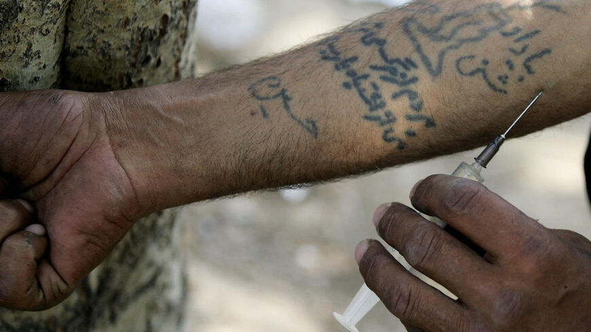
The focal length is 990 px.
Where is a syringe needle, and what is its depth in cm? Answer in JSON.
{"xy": [500, 139], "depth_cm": 40.1}
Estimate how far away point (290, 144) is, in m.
0.446
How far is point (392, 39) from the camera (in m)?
0.454
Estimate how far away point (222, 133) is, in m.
0.443
